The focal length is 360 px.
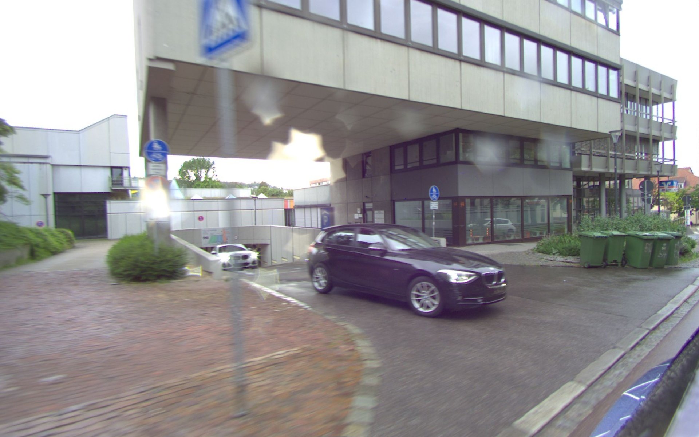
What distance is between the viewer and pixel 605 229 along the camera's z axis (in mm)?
11645

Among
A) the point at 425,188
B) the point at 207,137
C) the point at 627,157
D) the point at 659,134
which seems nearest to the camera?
the point at 207,137

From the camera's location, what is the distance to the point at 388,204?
838 inches

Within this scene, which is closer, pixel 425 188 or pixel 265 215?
pixel 425 188

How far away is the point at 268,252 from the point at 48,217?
16.9 m

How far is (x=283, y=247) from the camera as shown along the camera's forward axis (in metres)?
29.1

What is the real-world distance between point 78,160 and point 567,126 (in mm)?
41612

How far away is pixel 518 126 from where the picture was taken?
55.9ft

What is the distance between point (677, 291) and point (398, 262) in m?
6.06

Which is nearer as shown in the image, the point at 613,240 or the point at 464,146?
the point at 613,240

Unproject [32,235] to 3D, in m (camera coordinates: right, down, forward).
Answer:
(-13.47, 0.86, 15.60)

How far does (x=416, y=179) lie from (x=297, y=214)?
16345 millimetres

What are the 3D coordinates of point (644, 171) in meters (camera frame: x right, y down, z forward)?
(26.50, -3.65, 32.00)

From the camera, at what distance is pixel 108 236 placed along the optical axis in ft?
114

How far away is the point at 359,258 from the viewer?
6.71m

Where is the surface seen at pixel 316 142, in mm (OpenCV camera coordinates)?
(-1535, -3743, 19688)

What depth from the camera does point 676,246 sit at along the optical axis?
11702mm

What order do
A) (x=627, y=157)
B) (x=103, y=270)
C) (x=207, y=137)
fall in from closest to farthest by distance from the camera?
(x=103, y=270), (x=207, y=137), (x=627, y=157)

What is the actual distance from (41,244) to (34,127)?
2473cm

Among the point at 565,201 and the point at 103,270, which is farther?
the point at 565,201

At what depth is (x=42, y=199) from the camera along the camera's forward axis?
111ft

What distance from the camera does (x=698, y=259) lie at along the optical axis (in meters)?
13.0

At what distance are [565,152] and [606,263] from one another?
12783 mm
